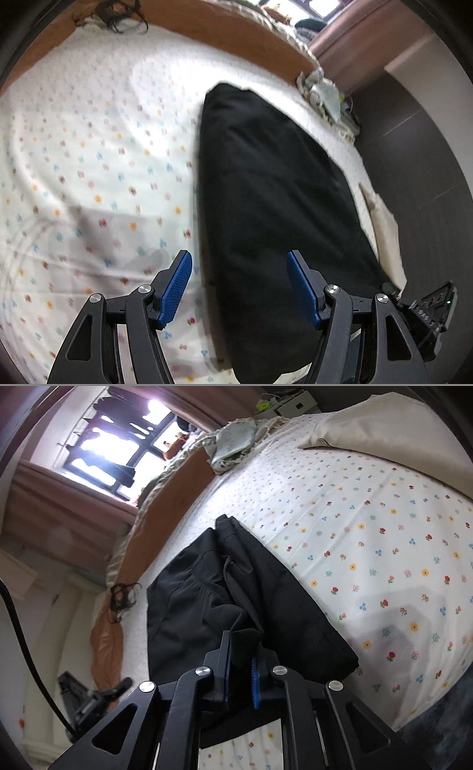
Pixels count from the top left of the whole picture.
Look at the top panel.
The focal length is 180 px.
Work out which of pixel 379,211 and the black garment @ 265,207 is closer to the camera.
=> The black garment @ 265,207.
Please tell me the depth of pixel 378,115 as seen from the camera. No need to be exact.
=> 115cm.
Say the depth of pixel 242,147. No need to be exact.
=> 18cm.
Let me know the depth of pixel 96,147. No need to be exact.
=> 14cm.
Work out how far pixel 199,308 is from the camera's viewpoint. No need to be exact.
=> 14cm.
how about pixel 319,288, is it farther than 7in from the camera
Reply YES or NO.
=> NO.
